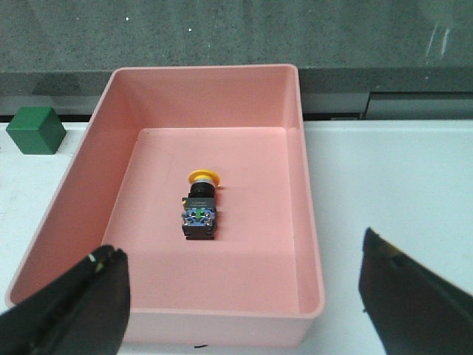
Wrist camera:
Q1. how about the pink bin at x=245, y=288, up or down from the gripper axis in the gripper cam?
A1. down

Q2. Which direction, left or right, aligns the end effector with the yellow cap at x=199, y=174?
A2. left

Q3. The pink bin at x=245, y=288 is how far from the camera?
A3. 14.7 inches

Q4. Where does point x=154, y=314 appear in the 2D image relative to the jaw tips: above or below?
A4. below

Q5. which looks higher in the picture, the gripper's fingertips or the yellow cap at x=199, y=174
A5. the yellow cap at x=199, y=174

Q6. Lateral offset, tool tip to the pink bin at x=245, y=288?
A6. right by 0.3 inches

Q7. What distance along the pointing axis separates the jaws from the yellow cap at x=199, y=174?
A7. 12.1 inches

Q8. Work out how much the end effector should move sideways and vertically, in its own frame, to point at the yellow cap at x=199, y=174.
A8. left by 1.8 inches; down by 3.5 inches

